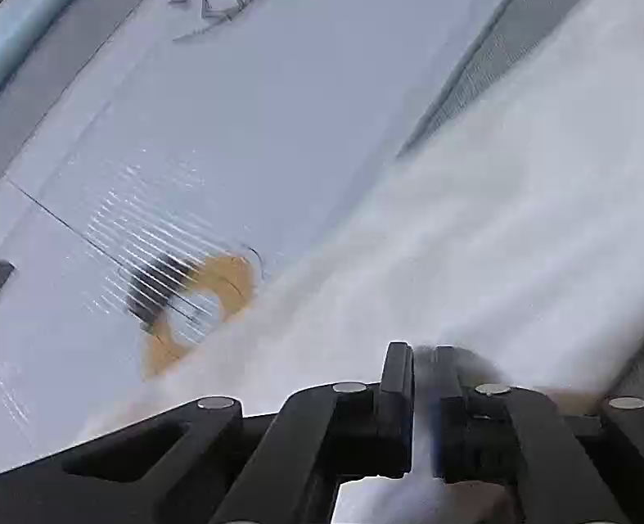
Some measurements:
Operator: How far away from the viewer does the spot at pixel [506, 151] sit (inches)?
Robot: 7.3 inches
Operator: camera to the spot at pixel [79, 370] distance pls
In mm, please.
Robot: 235 millimetres
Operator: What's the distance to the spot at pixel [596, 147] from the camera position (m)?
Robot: 0.170 metres
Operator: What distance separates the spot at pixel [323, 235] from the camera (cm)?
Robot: 20.7 centimetres
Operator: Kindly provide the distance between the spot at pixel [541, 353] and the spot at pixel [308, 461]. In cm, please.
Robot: 9.0 centimetres
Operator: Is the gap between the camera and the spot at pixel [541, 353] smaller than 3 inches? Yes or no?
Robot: no
